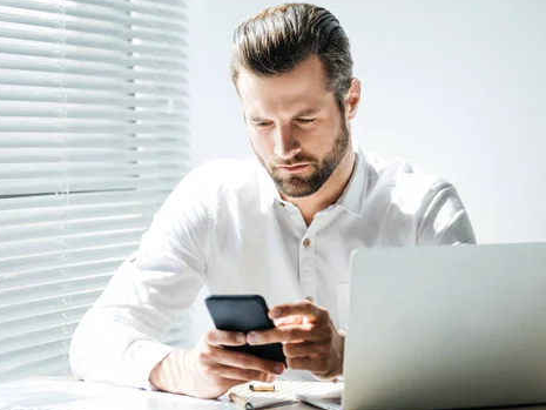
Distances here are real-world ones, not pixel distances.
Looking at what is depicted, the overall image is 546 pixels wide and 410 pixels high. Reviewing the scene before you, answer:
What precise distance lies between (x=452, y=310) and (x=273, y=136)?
0.85 meters

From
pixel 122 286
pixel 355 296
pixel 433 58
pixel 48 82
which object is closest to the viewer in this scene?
pixel 355 296

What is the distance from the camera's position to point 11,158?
2724 mm

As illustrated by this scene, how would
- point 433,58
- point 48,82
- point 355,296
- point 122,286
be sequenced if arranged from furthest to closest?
point 433,58 > point 48,82 > point 122,286 > point 355,296

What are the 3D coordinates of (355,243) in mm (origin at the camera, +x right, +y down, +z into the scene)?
(198, 93, 2344)

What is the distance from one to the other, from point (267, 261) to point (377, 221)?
0.29 meters

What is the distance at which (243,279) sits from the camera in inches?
94.6

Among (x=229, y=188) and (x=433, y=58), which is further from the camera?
(x=433, y=58)

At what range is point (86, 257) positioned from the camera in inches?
120

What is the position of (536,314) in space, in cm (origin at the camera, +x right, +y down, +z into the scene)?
(41, 17, 151)

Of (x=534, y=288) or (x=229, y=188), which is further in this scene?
(x=229, y=188)

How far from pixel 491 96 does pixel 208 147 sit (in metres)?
1.06

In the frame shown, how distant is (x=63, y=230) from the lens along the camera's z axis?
9.61 feet

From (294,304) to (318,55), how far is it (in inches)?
34.4

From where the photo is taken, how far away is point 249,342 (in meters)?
1.55

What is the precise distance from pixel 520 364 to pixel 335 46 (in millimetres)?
1018

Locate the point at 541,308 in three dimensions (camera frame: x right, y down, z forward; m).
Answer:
(0.42, 0.16, 1.51)

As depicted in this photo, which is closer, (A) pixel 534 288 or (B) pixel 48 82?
(A) pixel 534 288

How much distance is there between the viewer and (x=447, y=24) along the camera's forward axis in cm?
334

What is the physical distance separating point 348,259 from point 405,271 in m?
0.91

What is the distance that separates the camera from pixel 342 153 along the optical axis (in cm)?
230

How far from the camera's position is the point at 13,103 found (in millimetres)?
2998

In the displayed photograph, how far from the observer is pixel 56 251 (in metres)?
2.87
